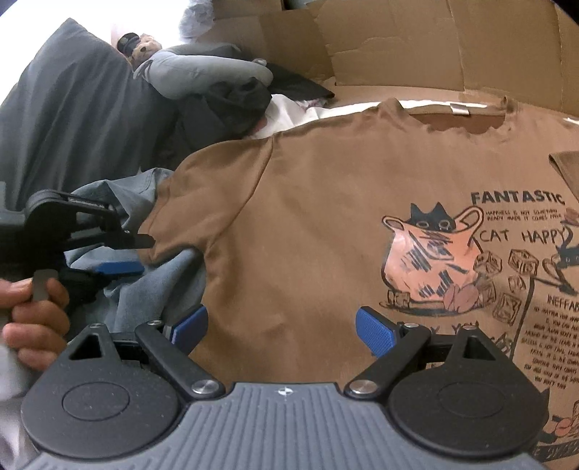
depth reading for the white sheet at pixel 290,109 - 391 mm.
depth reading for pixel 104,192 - 296 mm.
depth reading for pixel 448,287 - 170 mm.
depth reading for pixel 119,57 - 383 mm.
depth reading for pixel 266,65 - 521 mm.
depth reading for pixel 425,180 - 238 mm.
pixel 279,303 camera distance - 212 mm.
